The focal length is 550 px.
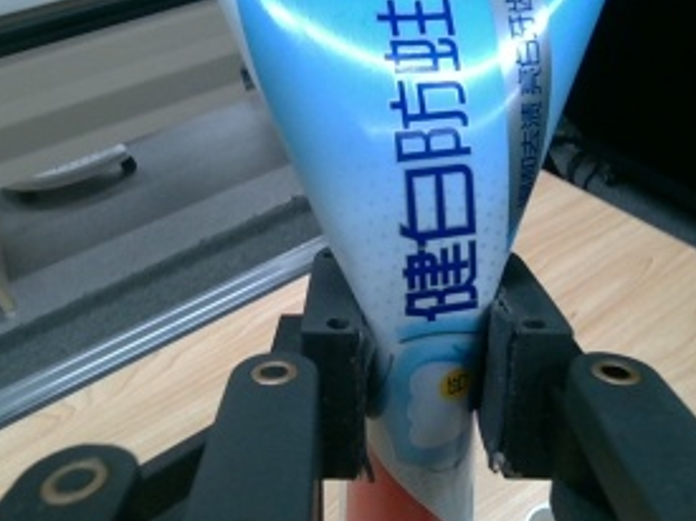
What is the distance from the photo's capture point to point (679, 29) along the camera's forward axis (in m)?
1.18

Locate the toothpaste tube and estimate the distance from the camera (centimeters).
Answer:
(416, 168), 7.7 centimeters

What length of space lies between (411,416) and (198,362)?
38.7cm

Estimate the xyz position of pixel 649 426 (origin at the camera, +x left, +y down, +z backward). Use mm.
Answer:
(-34, 19, -61)

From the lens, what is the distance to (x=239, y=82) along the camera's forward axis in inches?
59.79

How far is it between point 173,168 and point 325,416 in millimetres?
2006

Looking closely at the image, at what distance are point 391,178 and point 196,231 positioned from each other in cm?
164.3

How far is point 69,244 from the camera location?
1694mm

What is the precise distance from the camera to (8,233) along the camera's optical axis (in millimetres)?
1778

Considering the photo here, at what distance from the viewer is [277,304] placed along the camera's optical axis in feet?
1.60

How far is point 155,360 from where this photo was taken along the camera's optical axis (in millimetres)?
457

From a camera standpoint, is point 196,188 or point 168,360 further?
point 196,188

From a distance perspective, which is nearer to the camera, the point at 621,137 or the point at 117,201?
the point at 621,137

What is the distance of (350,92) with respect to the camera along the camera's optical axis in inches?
2.94

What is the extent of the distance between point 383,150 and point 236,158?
1.95 metres

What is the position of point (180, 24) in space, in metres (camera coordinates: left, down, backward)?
(0.412, -0.586, -1.356)

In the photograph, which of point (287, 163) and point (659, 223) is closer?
point (659, 223)

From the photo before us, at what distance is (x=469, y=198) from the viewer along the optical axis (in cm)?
7.9
